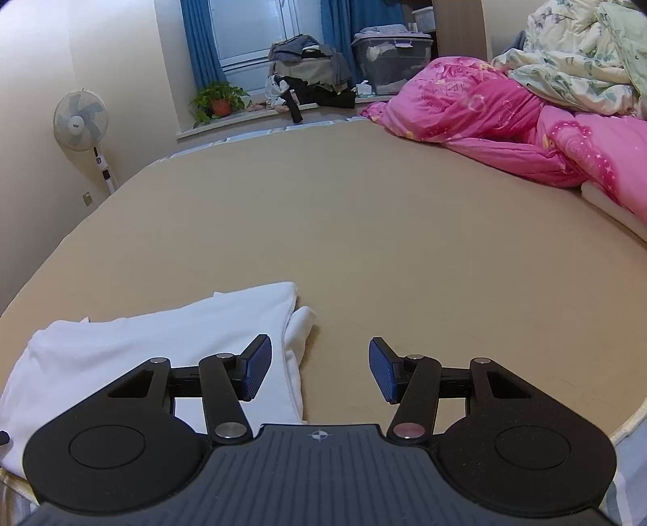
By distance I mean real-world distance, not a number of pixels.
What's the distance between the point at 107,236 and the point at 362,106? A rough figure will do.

About 175cm

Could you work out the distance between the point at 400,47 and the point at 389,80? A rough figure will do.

About 27cm

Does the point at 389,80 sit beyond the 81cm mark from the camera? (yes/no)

Yes

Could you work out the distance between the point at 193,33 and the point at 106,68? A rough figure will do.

About 84cm

